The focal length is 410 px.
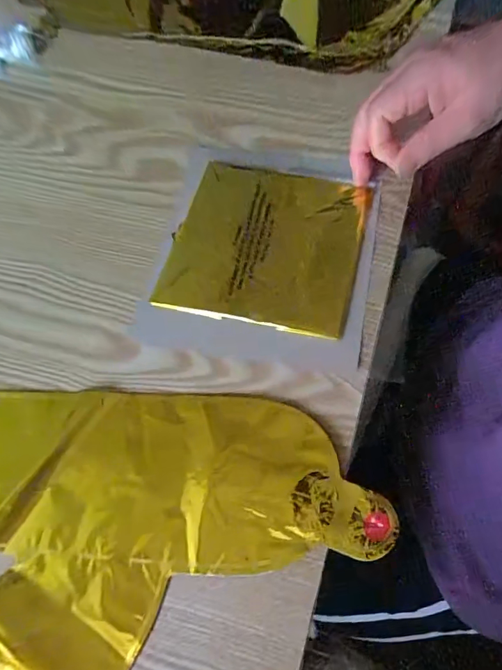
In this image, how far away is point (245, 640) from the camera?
0.682ft

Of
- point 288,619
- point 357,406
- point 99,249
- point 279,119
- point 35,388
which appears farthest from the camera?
point 279,119

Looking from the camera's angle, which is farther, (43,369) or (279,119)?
(279,119)

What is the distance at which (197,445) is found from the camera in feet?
0.872

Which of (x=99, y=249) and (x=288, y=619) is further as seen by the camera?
(x=99, y=249)

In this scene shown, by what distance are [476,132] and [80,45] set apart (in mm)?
405

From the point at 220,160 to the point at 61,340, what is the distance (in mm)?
197

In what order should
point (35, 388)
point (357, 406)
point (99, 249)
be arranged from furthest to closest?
point (99, 249) → point (35, 388) → point (357, 406)

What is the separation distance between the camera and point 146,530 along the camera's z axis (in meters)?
0.246

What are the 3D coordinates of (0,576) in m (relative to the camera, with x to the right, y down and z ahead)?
(-0.144, 0.143, 0.246)

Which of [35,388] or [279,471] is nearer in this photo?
[279,471]

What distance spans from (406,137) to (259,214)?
0.397 ft

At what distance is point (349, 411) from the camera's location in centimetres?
26.1

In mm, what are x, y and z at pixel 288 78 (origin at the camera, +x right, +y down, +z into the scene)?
(42, -243, 435)

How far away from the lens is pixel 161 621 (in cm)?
22.1

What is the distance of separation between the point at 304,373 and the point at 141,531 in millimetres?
143

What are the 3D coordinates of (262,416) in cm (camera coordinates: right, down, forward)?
(0.9, 5.6, 26.6)

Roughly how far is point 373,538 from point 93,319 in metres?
0.250

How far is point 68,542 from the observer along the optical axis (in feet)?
0.824

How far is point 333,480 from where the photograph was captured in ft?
0.772

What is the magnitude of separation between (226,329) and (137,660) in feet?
0.673

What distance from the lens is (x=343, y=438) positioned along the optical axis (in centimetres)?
25.2

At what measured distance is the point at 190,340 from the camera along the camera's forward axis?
30.1cm
